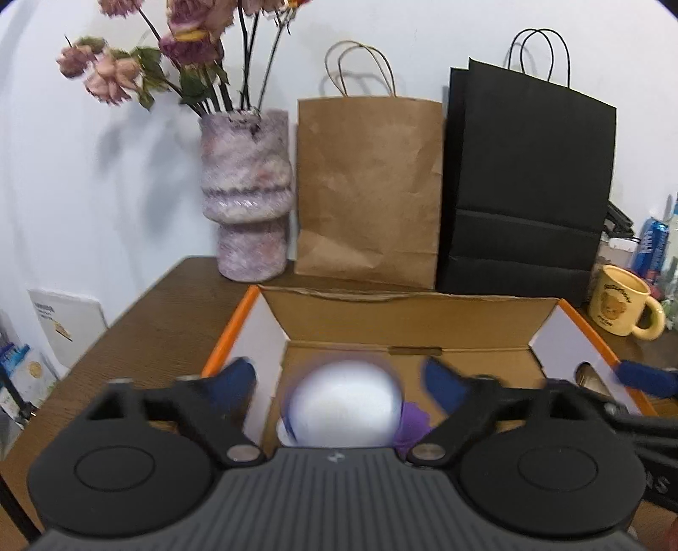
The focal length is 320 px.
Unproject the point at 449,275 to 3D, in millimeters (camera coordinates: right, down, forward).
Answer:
(151, -10, 409)

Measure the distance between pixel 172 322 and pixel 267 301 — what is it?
0.150m

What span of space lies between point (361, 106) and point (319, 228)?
7.33 inches

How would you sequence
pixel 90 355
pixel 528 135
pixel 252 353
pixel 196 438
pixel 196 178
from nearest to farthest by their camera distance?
1. pixel 196 438
2. pixel 252 353
3. pixel 90 355
4. pixel 528 135
5. pixel 196 178

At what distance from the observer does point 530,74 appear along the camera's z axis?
1.167 ft

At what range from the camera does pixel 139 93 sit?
0.277 m

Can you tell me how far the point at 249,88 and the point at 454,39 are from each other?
0.328 m

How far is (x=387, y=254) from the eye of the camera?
0.437 metres

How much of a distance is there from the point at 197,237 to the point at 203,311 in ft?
0.744

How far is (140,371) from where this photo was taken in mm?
270

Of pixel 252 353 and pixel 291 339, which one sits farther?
pixel 291 339

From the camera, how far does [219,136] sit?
340mm

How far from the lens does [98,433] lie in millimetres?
53

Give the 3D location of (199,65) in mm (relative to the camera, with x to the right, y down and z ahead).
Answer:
(-152, -240, 263)

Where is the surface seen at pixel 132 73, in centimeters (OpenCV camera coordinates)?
(-23.5, -24.0, 24.5)

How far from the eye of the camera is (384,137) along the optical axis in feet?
1.270

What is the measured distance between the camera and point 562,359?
0.844 ft

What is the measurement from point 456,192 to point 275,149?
0.773 ft

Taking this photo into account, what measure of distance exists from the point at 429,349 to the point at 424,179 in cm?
22.6

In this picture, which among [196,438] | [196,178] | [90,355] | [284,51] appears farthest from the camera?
[196,178]

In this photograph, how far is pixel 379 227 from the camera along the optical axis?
42.8 cm

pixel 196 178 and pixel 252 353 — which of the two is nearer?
pixel 252 353

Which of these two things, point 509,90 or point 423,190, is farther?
point 423,190
